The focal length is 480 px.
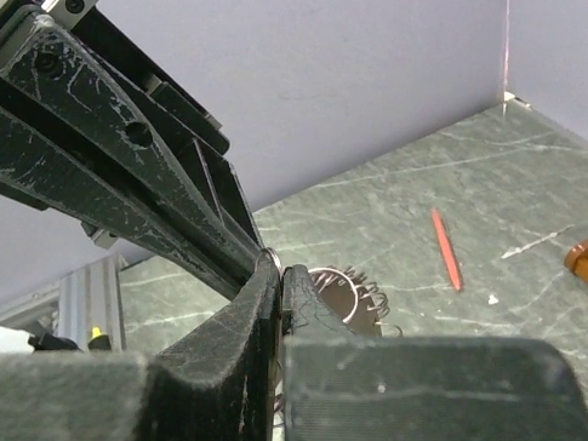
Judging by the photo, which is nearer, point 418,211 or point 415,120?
point 418,211

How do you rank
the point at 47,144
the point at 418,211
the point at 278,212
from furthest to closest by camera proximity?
the point at 278,212 → the point at 418,211 → the point at 47,144

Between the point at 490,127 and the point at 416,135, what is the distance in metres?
0.12

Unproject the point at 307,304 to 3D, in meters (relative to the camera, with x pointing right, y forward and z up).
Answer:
(0.003, 0.110, -0.019)

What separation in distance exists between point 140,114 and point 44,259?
2.206 feet

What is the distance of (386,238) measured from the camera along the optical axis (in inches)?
25.83

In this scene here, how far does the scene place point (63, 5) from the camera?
155 millimetres

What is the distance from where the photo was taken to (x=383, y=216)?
0.69 meters

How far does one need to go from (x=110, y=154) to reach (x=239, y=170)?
60.1 centimetres

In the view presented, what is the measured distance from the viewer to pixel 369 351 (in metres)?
0.04

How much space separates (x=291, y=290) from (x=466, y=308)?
18.86 inches

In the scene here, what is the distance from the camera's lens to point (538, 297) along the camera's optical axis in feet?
1.75

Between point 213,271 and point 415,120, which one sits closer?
point 213,271

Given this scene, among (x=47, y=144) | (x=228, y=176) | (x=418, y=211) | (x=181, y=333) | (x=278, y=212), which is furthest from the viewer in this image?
(x=278, y=212)

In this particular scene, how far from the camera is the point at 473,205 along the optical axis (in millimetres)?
659

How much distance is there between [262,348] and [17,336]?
0.44 m

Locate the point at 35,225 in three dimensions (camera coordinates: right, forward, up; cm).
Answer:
(-37.5, 69.6, -0.8)

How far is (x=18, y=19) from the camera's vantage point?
137 mm

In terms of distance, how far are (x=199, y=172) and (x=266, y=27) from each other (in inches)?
19.68

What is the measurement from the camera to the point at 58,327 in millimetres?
683

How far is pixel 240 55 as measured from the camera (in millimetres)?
644

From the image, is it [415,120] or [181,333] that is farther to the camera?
[415,120]

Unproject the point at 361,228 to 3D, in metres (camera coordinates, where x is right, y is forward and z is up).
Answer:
(0.097, 0.681, -0.011)
